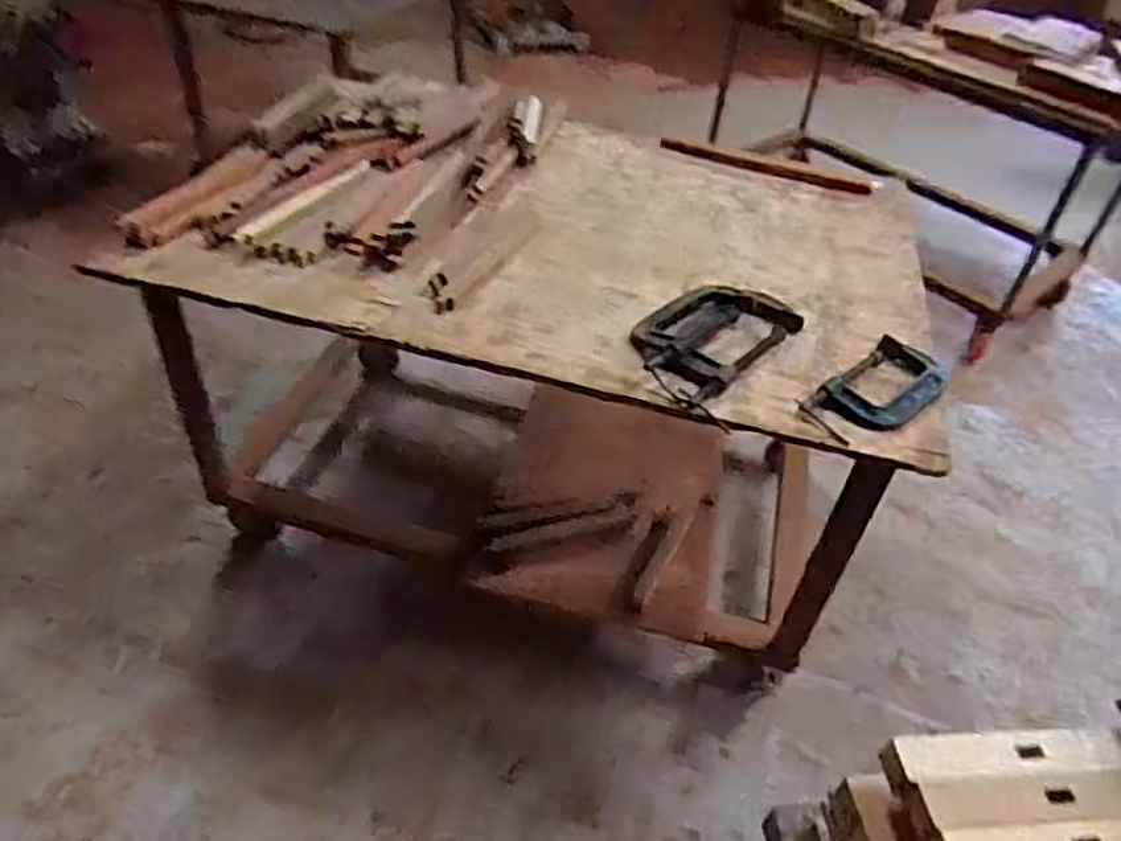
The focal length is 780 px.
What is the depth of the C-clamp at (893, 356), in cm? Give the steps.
Opposite edges: (829, 435), (930, 355)
True span ≈ 17.5 cm
Apparent span = √((930 − 829)² + (435 − 355)²) = 129 px
Depth = focal length × true span / apparent span = 780 × 17.5 / 129 = 105.8 cm
